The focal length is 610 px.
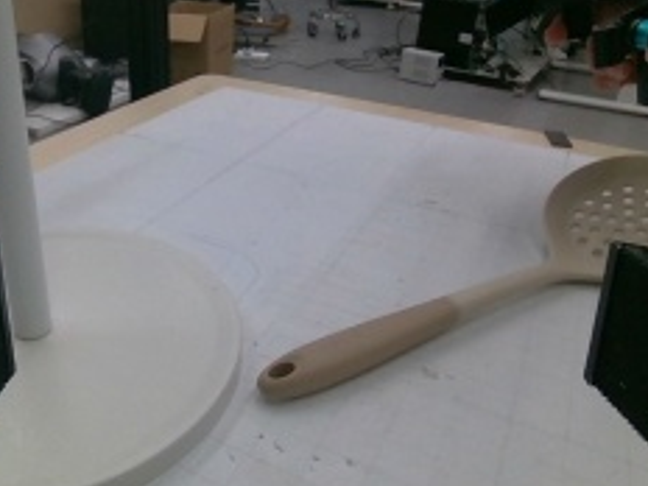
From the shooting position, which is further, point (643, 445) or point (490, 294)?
point (490, 294)

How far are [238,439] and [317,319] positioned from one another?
0.103 metres

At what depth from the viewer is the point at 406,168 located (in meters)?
0.578

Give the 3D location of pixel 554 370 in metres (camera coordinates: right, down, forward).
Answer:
(0.119, 0.066, 0.339)

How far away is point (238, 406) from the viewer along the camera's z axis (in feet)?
0.933

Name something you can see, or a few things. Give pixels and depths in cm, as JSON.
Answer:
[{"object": "spoon", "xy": [484, 300], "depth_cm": 36.3}]

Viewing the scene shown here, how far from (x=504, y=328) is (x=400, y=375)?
3.23 inches

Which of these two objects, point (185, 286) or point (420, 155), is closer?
point (185, 286)

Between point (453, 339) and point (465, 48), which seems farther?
point (465, 48)

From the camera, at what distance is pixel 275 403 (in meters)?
0.290

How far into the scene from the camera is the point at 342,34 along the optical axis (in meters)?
4.032

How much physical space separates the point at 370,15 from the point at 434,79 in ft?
4.509

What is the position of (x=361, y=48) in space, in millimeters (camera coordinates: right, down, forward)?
(230, -1242, 3919)

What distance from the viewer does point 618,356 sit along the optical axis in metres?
0.092

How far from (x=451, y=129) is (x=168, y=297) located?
45.0cm

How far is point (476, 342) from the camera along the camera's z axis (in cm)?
35.2

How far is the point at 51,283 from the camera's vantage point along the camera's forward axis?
330 millimetres

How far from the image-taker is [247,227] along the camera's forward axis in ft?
1.460
